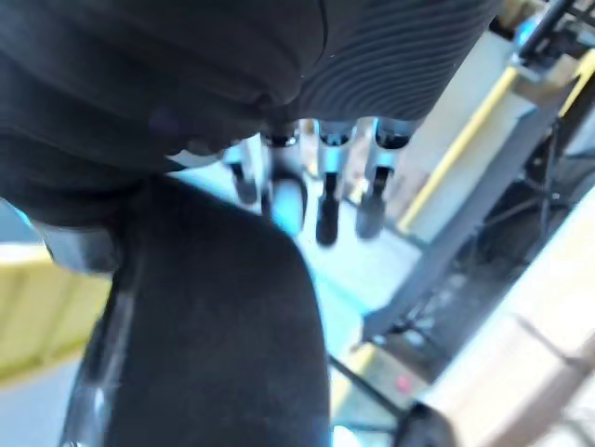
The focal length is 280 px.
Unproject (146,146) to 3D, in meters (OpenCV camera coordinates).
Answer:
(-0.030, -0.018, 0.058)

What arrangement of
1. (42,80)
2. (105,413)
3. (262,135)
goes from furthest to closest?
1. (262,135)
2. (105,413)
3. (42,80)

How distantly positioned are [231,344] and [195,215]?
0.036m

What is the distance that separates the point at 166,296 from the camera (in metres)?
0.070

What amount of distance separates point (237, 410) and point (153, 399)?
0.019 metres

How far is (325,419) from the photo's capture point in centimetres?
8.5

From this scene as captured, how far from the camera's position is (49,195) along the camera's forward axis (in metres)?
0.064

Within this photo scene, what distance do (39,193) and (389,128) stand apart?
10.0 cm

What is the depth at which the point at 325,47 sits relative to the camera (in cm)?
6.1

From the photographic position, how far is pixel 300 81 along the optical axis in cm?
6.2

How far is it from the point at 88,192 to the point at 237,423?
0.214ft

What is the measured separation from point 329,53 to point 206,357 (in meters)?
0.077

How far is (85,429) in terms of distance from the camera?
0.211ft

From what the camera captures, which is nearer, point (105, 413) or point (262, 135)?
point (105, 413)

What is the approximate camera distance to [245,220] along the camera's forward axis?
0.086 metres

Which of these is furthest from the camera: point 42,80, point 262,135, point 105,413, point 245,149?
point 245,149

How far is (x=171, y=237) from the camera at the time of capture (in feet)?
0.246

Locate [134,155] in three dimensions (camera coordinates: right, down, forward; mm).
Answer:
(-32, -16, 58)

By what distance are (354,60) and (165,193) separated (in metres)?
0.059

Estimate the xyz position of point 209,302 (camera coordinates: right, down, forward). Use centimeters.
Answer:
(-2.1, 1.8, 7.4)

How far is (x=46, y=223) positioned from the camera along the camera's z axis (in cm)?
7.0

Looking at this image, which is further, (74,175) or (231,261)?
(231,261)
